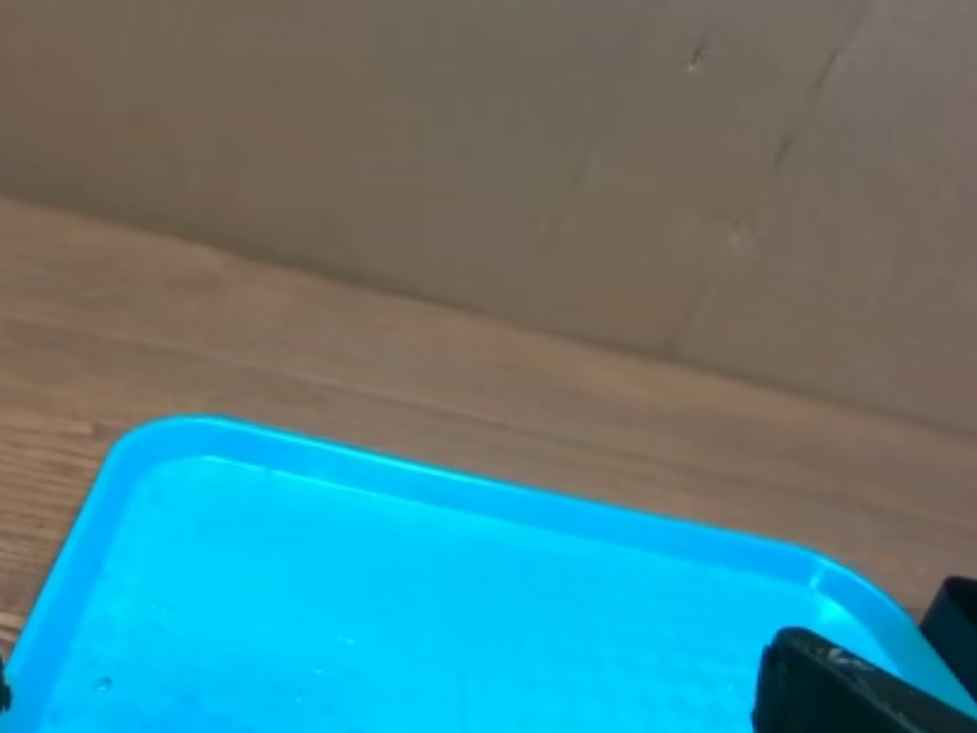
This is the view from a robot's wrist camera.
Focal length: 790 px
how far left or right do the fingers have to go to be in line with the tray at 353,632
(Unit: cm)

left by 1.1 centimeters

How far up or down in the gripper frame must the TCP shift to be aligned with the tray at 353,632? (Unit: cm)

down by 15.4 centimeters

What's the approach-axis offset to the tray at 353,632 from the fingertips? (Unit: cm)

about 16.6 centimeters

